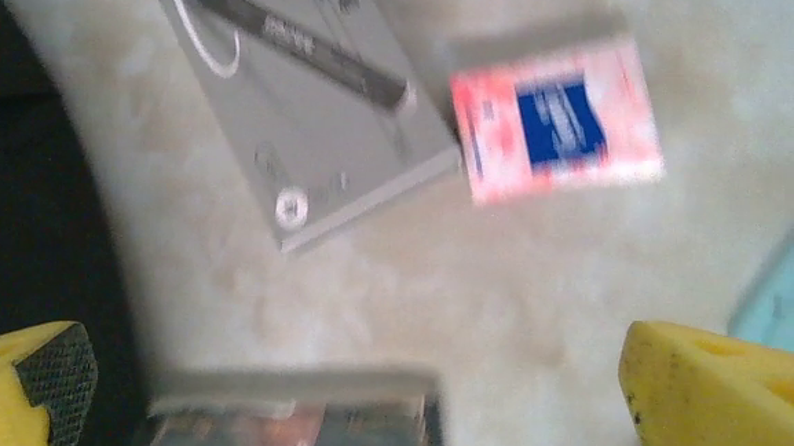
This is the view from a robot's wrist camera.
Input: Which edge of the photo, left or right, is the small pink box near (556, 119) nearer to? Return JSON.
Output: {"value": "right"}
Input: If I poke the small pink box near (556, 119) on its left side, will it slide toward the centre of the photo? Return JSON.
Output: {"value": "no"}
